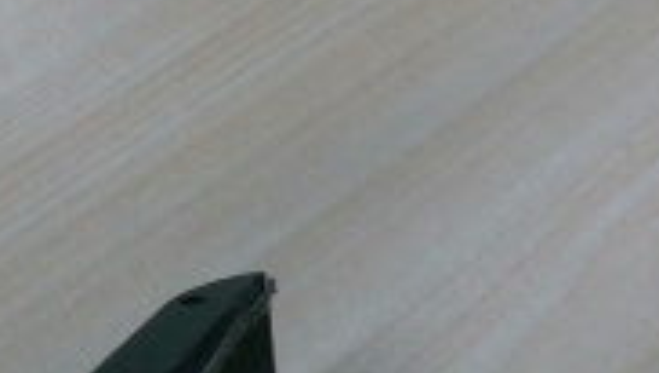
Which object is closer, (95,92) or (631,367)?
(631,367)

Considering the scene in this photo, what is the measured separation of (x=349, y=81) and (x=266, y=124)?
0.65 inches

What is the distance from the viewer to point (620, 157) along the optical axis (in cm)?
12.7

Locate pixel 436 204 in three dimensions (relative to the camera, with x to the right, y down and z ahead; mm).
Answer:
(18, 3, 129)

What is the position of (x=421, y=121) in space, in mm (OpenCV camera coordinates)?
(16, -11, 138)

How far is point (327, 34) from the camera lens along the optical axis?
15.1cm

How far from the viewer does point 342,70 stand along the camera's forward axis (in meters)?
0.146

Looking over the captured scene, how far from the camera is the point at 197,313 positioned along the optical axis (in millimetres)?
86

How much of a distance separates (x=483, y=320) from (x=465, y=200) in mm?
21

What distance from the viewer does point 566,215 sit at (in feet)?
0.406

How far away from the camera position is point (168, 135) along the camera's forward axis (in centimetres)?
14.5

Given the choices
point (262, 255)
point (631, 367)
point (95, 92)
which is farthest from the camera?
point (95, 92)

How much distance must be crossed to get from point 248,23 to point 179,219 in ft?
0.135

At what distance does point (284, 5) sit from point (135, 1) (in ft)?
0.091

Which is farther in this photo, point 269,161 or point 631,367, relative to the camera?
point 269,161

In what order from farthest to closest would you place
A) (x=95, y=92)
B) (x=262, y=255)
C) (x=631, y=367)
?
(x=95, y=92)
(x=262, y=255)
(x=631, y=367)

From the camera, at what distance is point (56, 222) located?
13.9 cm

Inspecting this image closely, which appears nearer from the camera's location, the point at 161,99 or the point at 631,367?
the point at 631,367

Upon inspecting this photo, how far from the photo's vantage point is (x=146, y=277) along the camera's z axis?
0.131 metres

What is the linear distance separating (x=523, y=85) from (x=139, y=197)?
68 mm

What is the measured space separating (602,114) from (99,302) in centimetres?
8.8

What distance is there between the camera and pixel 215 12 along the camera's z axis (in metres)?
0.157

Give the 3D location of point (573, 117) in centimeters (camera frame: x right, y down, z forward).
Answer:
(4.2, -1.2, 13.3)
